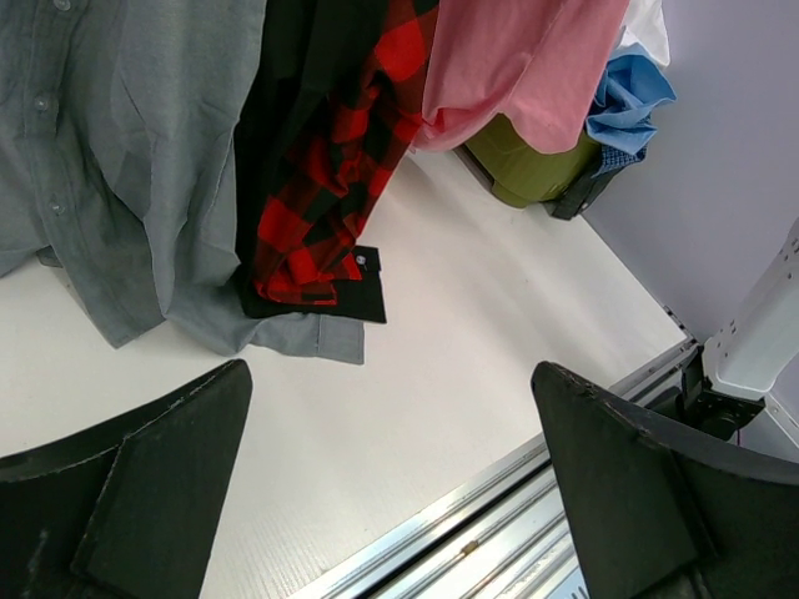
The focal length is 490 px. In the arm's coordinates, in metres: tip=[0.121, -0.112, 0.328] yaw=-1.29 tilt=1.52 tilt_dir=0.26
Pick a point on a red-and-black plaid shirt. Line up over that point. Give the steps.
Red-and-black plaid shirt: at (333, 174)
Where the gripper would land: (252, 551)
Offset right in the image ≈ -0.004 m
Offset up in the image ≈ 0.274 m
Image right, in the arm's axes = (cos(yaw), sin(yaw)) = (cos(-1.29), sin(-1.29)) = (0.277, -0.961)
Image up, in the arm's axes = (-sin(yaw), cos(yaw)) = (0.961, 0.277)
Move = offset right × image right + offset up × image up = -0.004 × (0.277, -0.961) + 0.274 × (0.961, 0.277) = (0.262, 0.080) m
Target = tip + move = (0.121, -0.112) + (0.262, 0.080) = (0.383, -0.032) m
Length of the move = √(0.262² + 0.080²) = 0.274 m
Already lined up (within 0.02 m)? 0.274 ≥ 0.02, so no
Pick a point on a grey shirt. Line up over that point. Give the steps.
Grey shirt: at (122, 92)
Where the gripper would land: (252, 551)
Offset right in the image ≈ -0.141 m
Offset up in the image ≈ 0.183 m
Image right, in the arm's axes = (cos(yaw), sin(yaw)) = (cos(-1.29), sin(-1.29)) = (0.277, -0.961)
Image up, in the arm's axes = (-sin(yaw), cos(yaw)) = (0.961, 0.277)
Move = offset right × image right + offset up × image up = -0.141 × (0.277, -0.961) + 0.183 × (0.961, 0.277) = (0.137, 0.186) m
Target = tip + move = (0.121, -0.112) + (0.137, 0.186) = (0.258, 0.074) m
Length of the move = √(0.137² + 0.186²) = 0.231 m
Already lined up (within 0.02 m)? 0.231 ≥ 0.02, so no
